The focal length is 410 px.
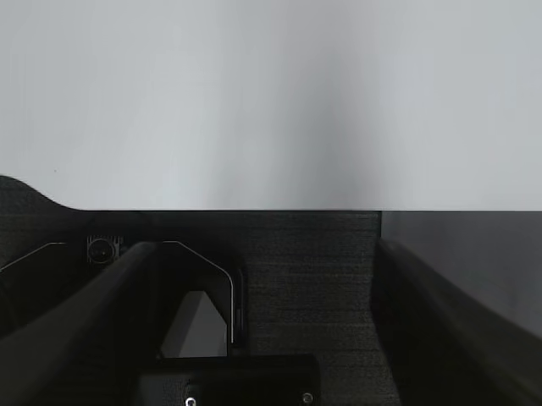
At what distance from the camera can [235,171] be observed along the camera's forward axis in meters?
0.296

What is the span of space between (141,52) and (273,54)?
0.092 metres

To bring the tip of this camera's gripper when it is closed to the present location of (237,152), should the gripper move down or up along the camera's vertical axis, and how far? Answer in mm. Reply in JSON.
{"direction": "up", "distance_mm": 50}

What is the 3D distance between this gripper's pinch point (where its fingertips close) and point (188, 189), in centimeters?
18.6

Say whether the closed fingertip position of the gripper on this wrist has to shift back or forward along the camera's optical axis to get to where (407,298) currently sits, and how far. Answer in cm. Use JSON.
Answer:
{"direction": "back", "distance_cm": 2.5}

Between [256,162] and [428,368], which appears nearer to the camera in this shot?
[428,368]

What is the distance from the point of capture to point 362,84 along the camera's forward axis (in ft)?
0.977

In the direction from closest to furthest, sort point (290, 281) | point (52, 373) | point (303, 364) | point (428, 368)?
point (52, 373), point (428, 368), point (303, 364), point (290, 281)

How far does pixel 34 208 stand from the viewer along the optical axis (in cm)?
96.0

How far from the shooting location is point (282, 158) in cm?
29.7

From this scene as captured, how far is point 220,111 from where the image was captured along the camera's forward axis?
0.295 m

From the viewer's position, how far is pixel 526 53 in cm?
30.1

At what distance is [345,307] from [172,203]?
0.803 metres

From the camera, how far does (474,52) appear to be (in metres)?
0.300

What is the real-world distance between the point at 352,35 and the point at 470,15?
0.281 feet

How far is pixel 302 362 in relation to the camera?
289mm

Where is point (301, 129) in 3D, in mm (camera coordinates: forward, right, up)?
(297, 21, 41)

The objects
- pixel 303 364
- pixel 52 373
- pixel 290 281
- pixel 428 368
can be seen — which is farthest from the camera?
pixel 290 281

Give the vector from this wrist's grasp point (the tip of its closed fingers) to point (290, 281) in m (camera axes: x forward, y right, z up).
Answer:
(0.873, 0.044, -0.200)

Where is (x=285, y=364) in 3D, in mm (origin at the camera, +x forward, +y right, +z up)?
(287, 9, -122)

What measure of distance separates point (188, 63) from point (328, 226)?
74.8cm

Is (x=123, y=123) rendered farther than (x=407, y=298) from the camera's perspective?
Yes

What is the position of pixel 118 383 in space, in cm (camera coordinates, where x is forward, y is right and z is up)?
(9.1, -3.3, -4.3)

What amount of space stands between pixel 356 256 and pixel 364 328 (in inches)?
7.00

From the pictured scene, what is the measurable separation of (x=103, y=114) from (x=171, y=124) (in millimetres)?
47

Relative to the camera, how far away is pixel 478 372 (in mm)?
66

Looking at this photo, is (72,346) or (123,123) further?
(123,123)
